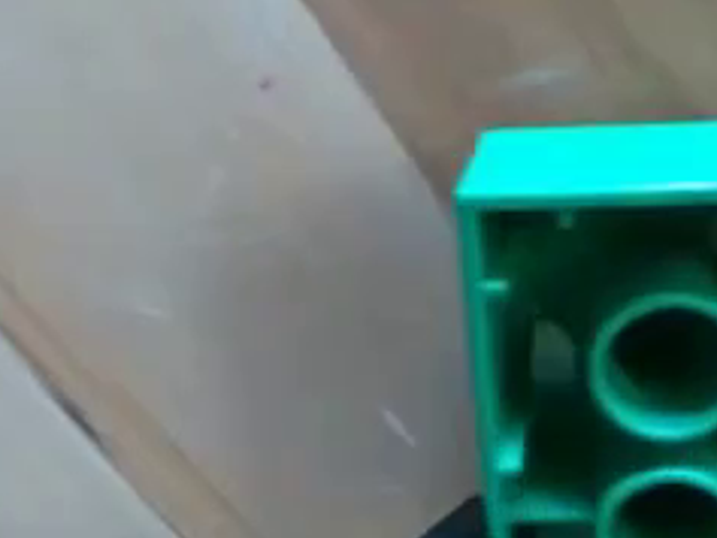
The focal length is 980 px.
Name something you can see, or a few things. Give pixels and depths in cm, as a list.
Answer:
- green block (676, 451): 7.7 cm

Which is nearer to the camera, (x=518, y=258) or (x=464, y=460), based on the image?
(x=518, y=258)

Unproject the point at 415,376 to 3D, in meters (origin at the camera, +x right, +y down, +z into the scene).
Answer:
(0.006, 0.011, 0.101)

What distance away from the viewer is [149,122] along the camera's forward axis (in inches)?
3.86

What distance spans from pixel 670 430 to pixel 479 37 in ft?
0.123

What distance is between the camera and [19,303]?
0.110 metres

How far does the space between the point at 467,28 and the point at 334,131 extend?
16 mm

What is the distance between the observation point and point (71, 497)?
11.9 cm

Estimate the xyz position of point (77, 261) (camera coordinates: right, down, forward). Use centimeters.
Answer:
(-2.7, 0.0, 10.6)

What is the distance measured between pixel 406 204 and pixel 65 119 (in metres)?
0.033

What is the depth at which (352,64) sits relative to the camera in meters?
0.090

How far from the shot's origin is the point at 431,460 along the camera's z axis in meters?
0.104

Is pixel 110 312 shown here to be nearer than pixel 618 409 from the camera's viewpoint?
No

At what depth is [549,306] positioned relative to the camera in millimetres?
83

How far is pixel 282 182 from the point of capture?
9.7 centimetres

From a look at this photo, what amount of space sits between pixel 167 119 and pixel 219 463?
0.125 ft

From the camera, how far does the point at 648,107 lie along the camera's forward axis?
0.084 metres
